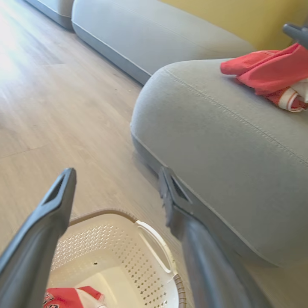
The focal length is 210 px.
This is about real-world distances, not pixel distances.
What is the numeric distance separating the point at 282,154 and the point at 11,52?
132.8 centimetres

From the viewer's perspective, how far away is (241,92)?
20.45 inches

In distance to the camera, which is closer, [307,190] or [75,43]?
[307,190]

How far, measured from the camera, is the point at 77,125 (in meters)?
0.801

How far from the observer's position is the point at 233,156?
1.575 feet

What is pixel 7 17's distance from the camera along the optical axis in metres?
1.392

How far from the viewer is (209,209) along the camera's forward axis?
55.0 centimetres

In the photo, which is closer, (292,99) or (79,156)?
(292,99)

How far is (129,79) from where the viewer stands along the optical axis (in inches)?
49.03

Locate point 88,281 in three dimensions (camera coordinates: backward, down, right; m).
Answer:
(-0.434, 0.272, -0.139)

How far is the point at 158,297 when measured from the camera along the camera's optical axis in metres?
0.408

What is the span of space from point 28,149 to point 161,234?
1.612ft

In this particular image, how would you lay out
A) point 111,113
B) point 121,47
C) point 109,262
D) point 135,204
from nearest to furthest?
point 109,262
point 135,204
point 111,113
point 121,47

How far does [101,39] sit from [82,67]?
23.0 cm

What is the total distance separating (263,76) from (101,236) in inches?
19.12

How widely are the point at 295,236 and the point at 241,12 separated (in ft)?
4.106

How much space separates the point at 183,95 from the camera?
1.770ft

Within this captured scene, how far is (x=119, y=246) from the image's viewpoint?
46.5cm

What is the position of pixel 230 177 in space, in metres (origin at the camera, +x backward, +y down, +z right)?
(-0.493, 0.051, 0.166)

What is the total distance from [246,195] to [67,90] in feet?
2.847

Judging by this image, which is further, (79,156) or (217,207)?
(79,156)

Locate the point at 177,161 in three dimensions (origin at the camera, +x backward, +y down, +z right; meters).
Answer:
(-0.585, 0.021, 0.060)

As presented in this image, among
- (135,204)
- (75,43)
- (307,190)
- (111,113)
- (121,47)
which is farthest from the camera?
(75,43)
